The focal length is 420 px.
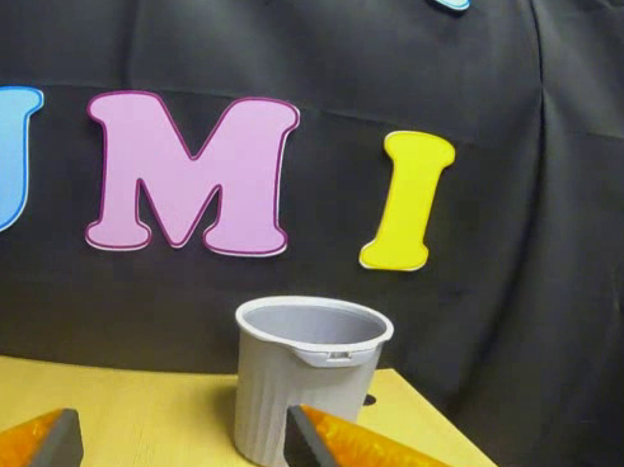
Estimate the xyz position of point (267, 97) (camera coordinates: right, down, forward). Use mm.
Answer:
(-62, -255, 638)

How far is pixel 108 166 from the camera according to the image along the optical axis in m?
0.580

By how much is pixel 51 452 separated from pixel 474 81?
0.912 m

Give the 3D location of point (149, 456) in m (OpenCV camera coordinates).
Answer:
(-0.201, 0.359, 0.457)

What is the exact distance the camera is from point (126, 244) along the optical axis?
0.619 metres

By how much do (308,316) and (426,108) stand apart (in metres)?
0.487

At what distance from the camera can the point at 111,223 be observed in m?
0.603

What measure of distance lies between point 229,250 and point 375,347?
32.8cm

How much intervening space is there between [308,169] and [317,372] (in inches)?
15.14

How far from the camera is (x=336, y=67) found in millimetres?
665

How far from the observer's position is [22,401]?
1.622ft

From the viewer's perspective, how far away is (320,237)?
2.389 ft

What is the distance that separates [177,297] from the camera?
0.673m

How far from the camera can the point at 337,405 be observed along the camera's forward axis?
48.0 cm

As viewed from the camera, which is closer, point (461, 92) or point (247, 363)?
point (247, 363)

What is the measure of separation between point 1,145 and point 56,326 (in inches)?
15.41

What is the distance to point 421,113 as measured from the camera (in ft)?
2.413

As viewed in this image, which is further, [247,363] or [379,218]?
[379,218]

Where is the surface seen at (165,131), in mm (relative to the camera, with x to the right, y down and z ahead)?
(-223, -187, 596)

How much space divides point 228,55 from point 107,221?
0.375m
